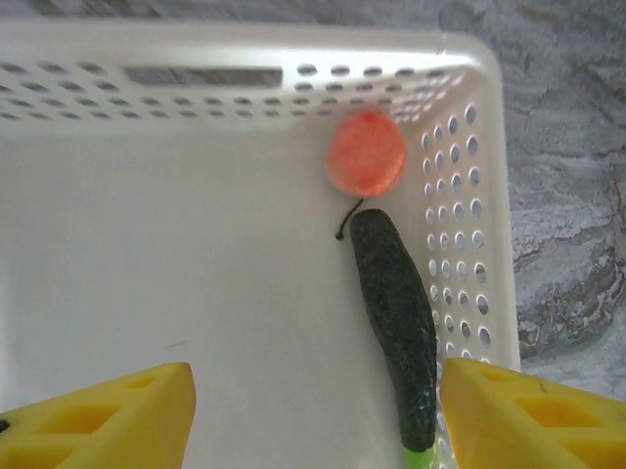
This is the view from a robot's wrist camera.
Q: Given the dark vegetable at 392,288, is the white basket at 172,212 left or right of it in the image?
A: Left.
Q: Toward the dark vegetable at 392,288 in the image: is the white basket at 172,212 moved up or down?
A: Down.
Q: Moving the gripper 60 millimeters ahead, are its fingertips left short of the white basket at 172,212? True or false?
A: True.
